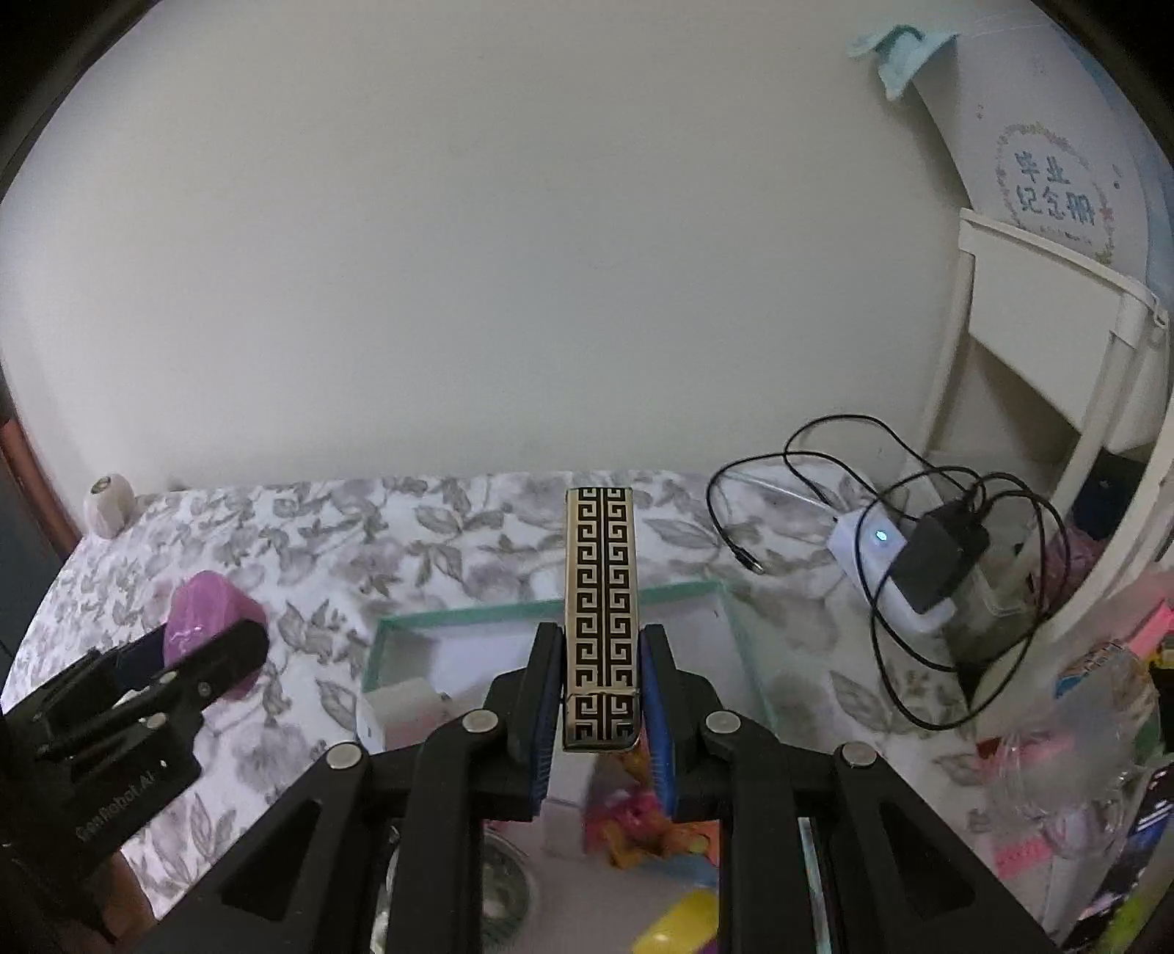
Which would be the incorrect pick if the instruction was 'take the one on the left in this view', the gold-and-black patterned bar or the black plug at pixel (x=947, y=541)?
the black plug
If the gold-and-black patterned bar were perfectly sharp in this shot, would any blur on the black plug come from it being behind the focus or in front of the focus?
behind the focus
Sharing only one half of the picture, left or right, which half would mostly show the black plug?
right
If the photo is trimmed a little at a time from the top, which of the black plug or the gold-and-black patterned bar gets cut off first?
the black plug
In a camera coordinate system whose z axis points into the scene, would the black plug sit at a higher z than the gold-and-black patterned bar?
yes
